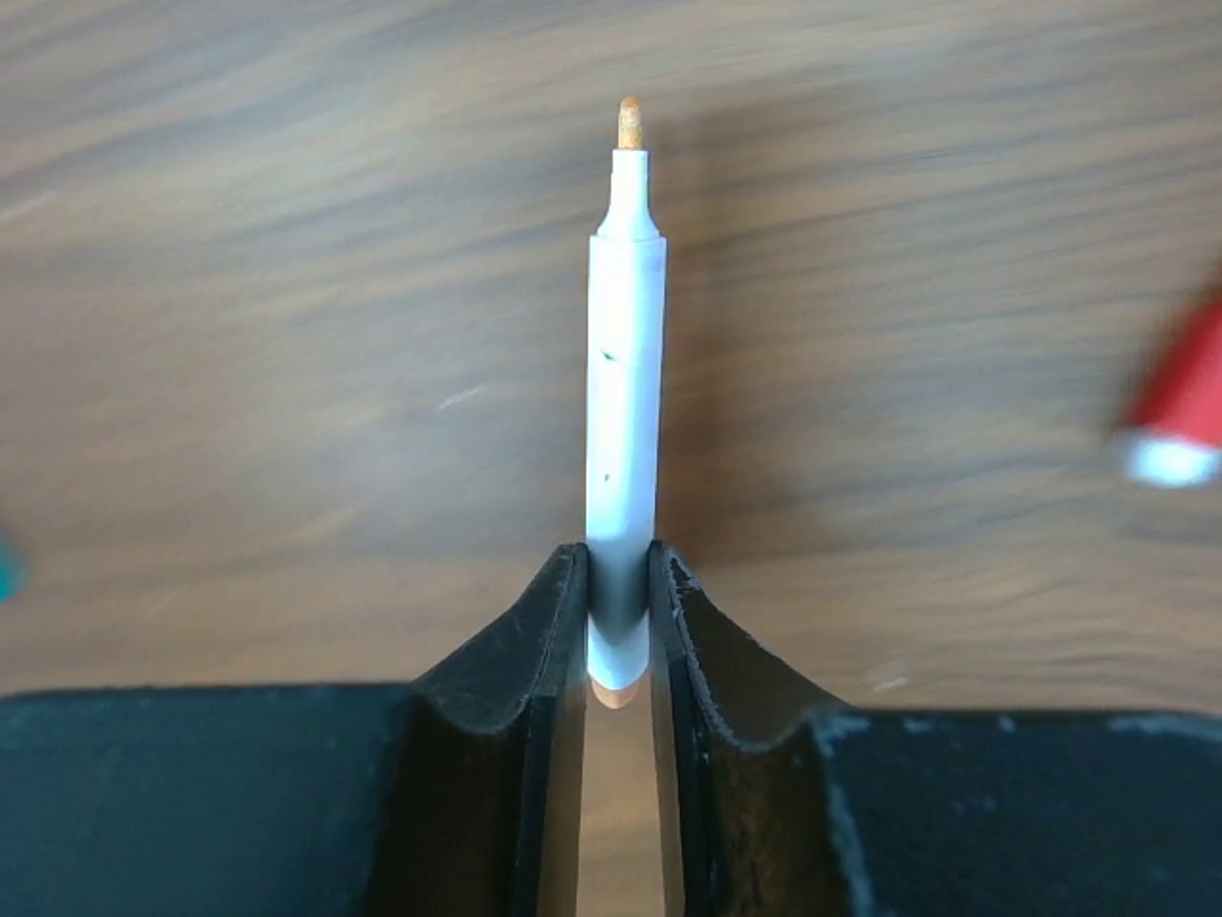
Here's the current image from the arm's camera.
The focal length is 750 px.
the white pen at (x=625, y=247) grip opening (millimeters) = 13
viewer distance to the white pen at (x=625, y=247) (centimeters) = 12
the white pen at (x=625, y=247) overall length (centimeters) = 11
